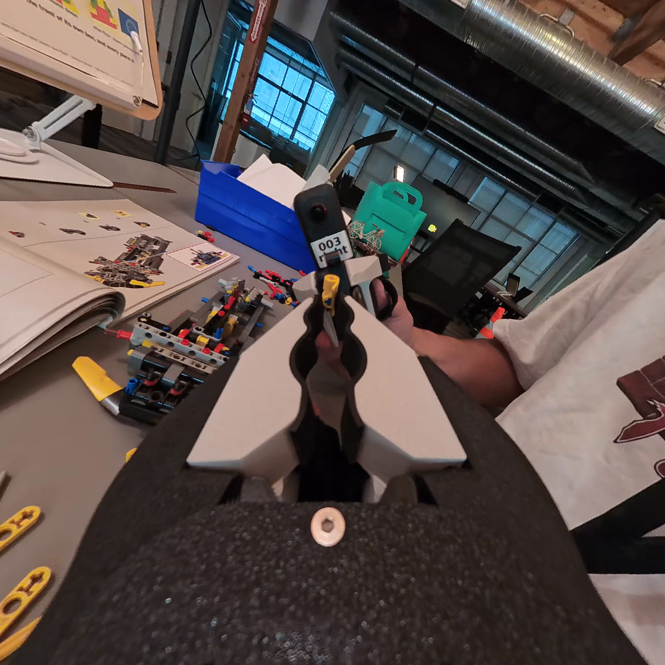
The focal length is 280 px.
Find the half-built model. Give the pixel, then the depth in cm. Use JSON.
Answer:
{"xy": [187, 345], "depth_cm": 20.8}

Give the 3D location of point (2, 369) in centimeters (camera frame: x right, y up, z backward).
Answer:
(-17.9, -2.0, -15.1)

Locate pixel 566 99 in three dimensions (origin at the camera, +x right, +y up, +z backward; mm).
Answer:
(2370, 2356, -2822)

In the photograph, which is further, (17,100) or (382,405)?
(17,100)

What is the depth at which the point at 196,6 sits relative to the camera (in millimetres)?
604

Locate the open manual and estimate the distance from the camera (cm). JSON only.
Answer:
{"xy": [72, 273], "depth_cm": 20.6}

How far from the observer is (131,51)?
396 millimetres

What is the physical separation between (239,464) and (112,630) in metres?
0.03

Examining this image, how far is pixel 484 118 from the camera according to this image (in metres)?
4.59

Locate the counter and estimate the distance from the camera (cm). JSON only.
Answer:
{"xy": [54, 424], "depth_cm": 15.7}

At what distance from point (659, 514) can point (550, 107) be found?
5.80m

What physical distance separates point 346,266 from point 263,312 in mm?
227

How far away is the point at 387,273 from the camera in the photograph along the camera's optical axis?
978 millimetres

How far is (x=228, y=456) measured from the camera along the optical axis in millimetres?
65

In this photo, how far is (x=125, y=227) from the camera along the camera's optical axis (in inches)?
14.56

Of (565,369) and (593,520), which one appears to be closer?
(593,520)

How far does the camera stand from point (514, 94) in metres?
4.09

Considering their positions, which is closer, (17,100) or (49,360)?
(49,360)

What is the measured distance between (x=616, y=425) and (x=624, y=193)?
256.97 inches

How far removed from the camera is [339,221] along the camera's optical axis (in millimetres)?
286
